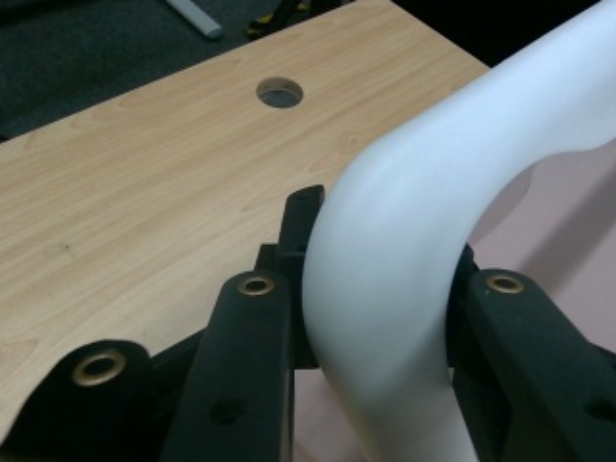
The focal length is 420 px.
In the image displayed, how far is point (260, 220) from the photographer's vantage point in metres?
0.35

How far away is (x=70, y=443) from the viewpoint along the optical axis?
5.2 centimetres

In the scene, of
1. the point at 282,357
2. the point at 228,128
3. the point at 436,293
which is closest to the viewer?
the point at 282,357

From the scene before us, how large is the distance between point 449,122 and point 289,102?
0.38m

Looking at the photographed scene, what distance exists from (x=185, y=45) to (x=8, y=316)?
1.40 m

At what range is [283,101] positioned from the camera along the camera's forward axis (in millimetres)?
439

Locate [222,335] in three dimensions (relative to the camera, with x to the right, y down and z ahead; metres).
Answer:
(-0.013, 0.016, 0.065)

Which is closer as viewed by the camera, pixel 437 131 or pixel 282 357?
pixel 282 357

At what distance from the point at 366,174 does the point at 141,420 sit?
56 mm

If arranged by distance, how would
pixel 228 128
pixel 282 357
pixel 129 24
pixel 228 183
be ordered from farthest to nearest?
pixel 129 24
pixel 228 128
pixel 228 183
pixel 282 357

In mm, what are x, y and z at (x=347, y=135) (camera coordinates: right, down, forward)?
(40, -96, 420)

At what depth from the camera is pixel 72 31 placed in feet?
4.74

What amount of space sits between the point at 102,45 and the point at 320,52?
4.088 feet

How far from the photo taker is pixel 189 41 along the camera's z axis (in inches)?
58.80

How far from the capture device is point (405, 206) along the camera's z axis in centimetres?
7.6

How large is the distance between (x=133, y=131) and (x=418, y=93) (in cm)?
30.5

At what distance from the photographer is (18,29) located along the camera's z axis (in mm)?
1417

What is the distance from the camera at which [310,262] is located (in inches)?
3.24

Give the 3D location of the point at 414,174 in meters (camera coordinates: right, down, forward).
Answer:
(0.020, -0.011, 0.078)

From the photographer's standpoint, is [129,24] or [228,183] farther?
[129,24]

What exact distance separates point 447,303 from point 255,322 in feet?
0.13

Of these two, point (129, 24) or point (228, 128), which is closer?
point (228, 128)

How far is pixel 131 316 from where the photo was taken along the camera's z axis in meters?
0.30
